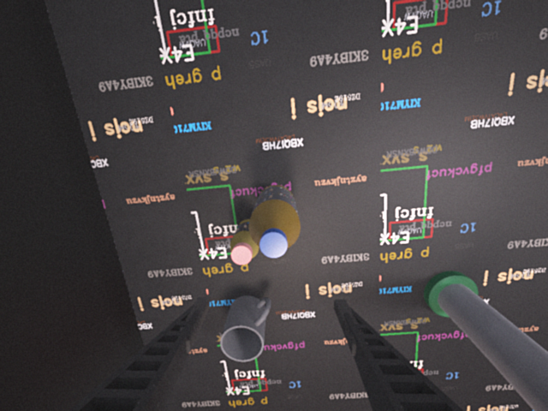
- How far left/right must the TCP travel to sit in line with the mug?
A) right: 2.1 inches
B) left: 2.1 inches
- B) left: 2.1 inches
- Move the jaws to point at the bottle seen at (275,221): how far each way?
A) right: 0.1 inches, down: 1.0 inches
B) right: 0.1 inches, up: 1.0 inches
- B) right: 0.1 inches, up: 1.0 inches
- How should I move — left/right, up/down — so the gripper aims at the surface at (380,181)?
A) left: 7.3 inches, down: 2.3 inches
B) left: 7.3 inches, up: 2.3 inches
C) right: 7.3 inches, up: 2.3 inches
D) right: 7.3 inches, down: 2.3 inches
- C) right: 7.3 inches, up: 2.3 inches
